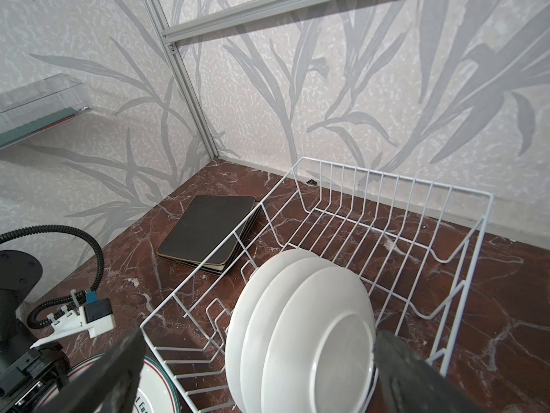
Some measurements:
**Question:** Which object has the greater depth, the square plates at x=206, y=229 or the round plate at x=155, y=379? Reply in plain English.
**Answer:** Looks like the square plates.

**Question:** Say the depth of the surface at x=297, y=237. Reply in plain English.
**Answer:** Roughly 0.535 m from the viewpoint.

**Question:** Estimate the distance from the camera to the surface at x=481, y=24. Reply in plain English.
**Answer:** Close to 0.344 m.

**Question:** Report the depth value at the surface at x=477, y=139. Reply in plain English.
**Answer:** 0.424 m from the camera.

**Question:** Determine whether the surface at x=403, y=116 is positioned at a distance of less than 1 m from the camera. Return a boolean.
**Answer:** True

